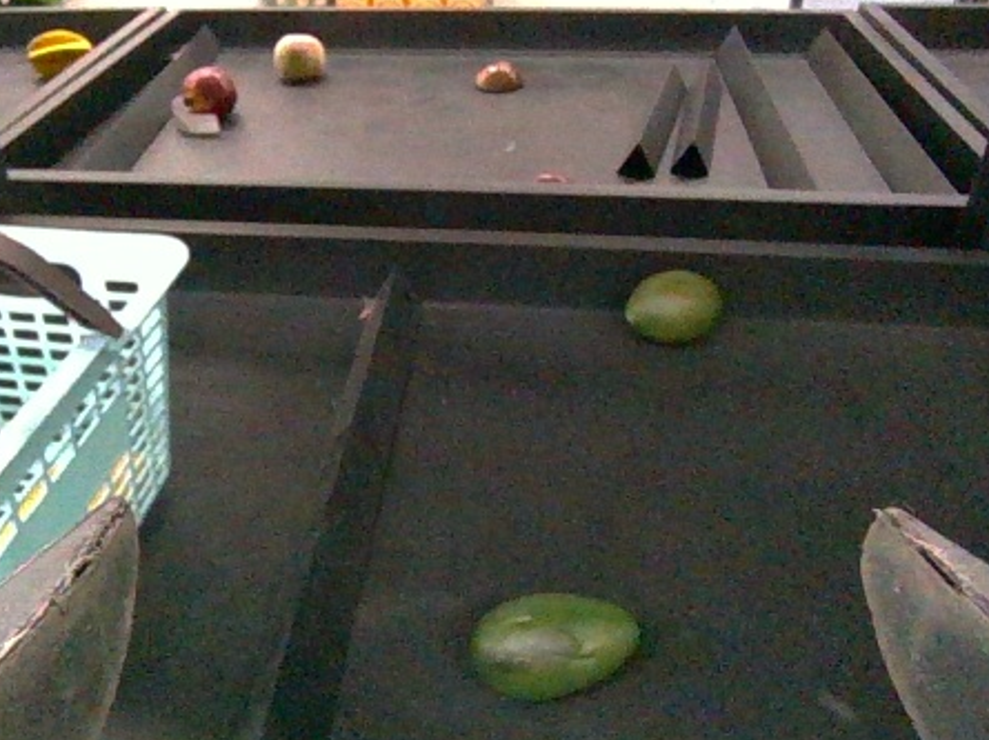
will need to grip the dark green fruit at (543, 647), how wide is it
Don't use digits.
six centimetres
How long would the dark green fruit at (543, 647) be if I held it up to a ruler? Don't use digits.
ten centimetres
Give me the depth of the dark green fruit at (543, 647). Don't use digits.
fifty-one centimetres
